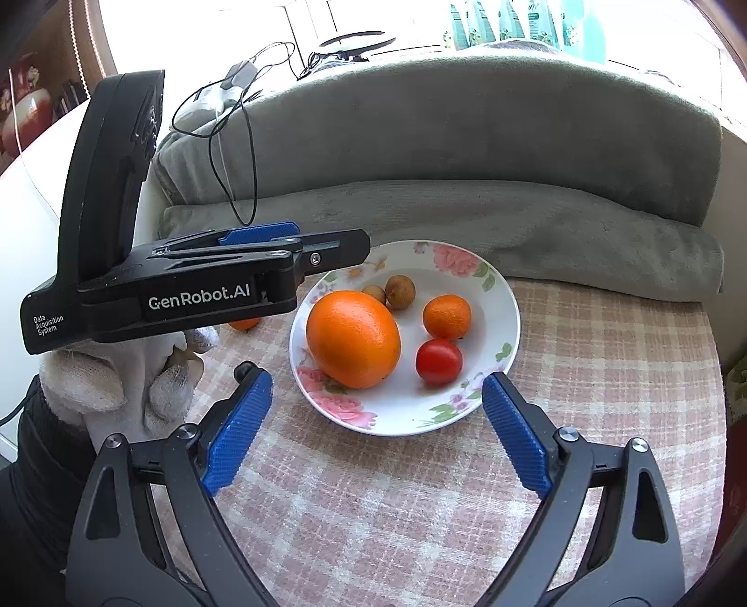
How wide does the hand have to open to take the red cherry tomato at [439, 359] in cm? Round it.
3
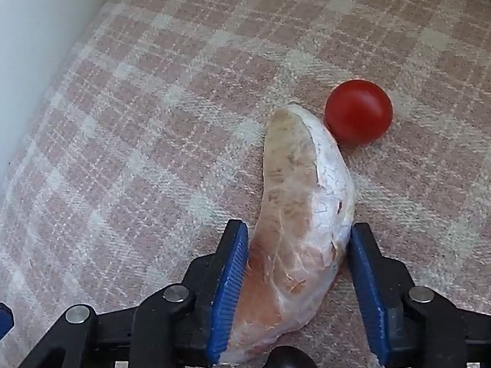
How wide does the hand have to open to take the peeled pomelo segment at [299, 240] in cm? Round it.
3
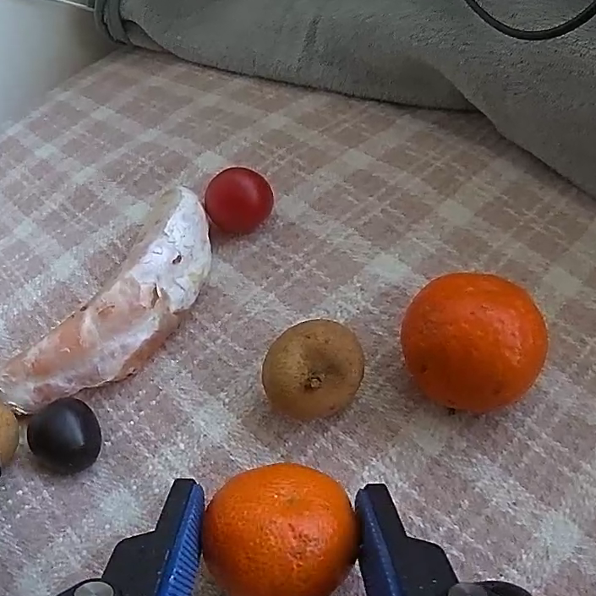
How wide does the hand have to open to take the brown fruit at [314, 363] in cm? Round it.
3
